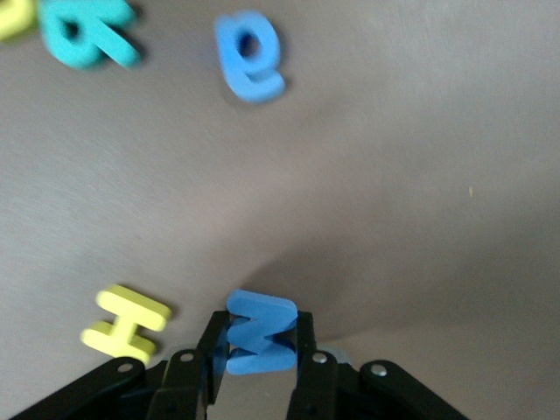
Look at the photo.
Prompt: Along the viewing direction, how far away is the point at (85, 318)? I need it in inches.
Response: 6.4 inches.

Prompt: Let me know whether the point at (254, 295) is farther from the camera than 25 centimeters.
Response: No.

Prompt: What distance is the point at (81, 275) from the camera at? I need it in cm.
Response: 15.8 centimeters.

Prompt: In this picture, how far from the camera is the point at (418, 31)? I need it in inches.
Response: 5.6 inches.

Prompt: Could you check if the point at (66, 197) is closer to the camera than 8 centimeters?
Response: No.

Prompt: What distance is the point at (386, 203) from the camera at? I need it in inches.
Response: 6.0 inches.

